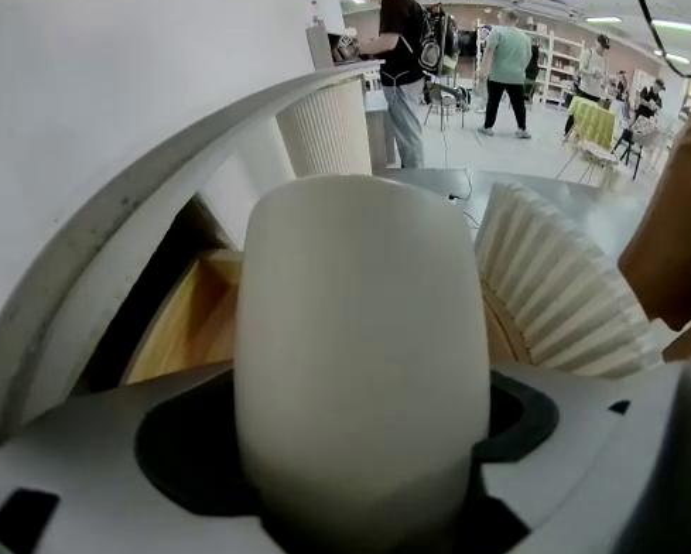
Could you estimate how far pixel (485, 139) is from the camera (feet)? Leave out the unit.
6.2
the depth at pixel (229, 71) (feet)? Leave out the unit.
1.7
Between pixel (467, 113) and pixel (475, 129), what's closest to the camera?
pixel (475, 129)
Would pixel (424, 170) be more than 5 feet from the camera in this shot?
no
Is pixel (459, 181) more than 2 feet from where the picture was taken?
yes
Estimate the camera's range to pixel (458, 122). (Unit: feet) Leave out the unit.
7.5
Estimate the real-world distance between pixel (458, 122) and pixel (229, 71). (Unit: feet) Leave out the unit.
10.0
